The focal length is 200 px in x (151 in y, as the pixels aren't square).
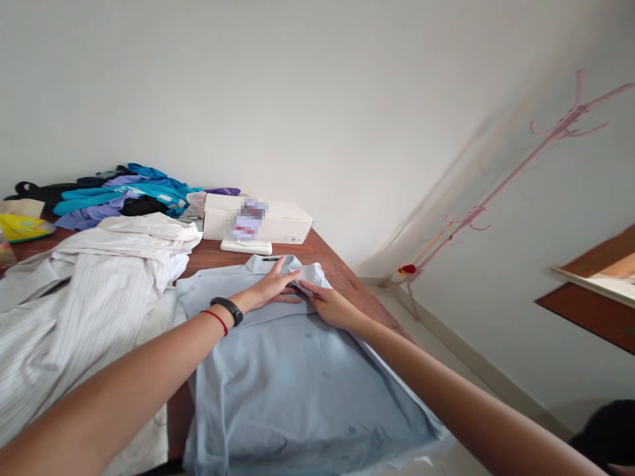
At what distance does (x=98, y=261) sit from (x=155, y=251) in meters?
0.09

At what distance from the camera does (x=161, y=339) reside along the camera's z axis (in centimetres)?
22.0

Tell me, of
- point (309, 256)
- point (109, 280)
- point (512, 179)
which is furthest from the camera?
point (512, 179)

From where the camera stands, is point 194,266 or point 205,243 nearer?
point 194,266

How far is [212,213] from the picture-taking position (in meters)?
0.51

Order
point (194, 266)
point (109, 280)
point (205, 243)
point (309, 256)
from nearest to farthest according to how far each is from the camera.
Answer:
point (109, 280)
point (194, 266)
point (205, 243)
point (309, 256)

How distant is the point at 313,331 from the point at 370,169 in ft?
3.77

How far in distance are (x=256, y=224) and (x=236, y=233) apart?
0.08 metres

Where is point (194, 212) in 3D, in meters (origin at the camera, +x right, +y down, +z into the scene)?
(-0.432, -0.119, 0.644)

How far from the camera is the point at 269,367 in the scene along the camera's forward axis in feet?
0.98

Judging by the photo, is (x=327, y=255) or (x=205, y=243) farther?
(x=327, y=255)

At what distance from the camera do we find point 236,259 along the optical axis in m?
0.53

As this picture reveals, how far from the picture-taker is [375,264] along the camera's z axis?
5.826 feet

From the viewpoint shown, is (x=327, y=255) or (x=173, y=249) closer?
(x=173, y=249)

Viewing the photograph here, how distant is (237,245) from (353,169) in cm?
92.9

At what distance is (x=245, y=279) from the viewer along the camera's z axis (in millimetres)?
461

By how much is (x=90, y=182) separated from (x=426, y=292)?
1935 mm

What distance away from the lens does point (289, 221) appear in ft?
2.13

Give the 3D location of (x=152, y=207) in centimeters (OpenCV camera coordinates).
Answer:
(-54.6, -13.5, 56.9)

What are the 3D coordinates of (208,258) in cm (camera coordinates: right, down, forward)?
(-28.5, 7.4, 49.2)

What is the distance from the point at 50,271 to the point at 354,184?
1.29 meters

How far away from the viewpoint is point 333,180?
1199 millimetres

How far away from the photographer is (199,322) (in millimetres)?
262
